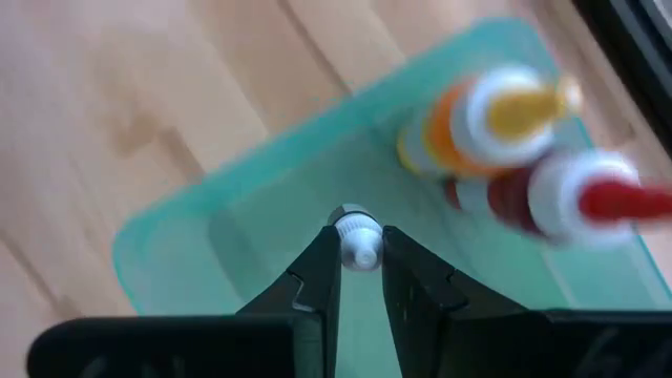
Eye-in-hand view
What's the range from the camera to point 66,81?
approx. 0.197 m
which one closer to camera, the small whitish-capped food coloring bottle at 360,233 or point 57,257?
the small whitish-capped food coloring bottle at 360,233
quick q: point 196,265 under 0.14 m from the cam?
no
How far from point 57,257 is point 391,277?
approx. 0.210 m
